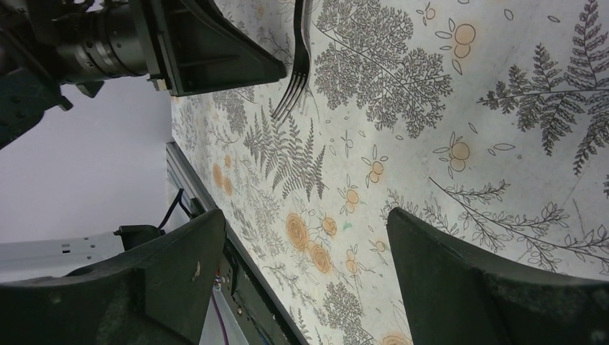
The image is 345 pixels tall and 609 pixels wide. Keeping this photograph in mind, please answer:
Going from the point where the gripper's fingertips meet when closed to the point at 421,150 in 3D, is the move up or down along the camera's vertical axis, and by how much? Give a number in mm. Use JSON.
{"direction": "up", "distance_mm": 34}

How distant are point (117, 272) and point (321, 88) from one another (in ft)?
0.692

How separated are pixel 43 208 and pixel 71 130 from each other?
0.188 m

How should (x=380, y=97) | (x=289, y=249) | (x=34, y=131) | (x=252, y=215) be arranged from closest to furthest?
1. (x=380, y=97)
2. (x=289, y=249)
3. (x=252, y=215)
4. (x=34, y=131)

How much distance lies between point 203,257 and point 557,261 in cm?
15.6

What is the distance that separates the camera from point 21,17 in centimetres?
23.5

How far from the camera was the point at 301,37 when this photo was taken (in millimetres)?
262

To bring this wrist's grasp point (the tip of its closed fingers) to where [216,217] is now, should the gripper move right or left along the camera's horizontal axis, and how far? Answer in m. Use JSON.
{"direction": "left", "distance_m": 0.039}

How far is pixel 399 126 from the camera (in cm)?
19.8

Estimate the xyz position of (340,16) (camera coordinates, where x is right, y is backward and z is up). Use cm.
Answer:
(2.4, -22.4, 11.6)

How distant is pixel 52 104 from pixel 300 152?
0.216 metres

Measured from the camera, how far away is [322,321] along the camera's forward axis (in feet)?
1.016

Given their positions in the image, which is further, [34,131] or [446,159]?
[34,131]

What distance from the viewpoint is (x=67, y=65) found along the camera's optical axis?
10.27 inches

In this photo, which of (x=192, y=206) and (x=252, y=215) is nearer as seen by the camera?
(x=252, y=215)

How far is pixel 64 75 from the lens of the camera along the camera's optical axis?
269mm

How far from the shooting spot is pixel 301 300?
1.105 ft

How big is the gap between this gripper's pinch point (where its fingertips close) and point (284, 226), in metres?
0.196

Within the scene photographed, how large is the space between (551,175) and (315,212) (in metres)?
0.185

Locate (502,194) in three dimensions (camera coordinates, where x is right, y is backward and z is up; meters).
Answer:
(0.098, -0.155, -0.009)

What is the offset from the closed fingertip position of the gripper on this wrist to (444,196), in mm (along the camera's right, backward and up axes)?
(81, -32, 6)

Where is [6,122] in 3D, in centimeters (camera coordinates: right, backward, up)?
(-24.6, -25.2, 4.4)

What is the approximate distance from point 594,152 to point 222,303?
1.860ft

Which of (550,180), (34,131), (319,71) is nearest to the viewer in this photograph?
(550,180)

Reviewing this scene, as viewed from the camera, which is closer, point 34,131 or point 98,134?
point 34,131

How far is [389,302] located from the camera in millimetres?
231

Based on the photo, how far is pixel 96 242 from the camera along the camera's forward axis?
422 millimetres
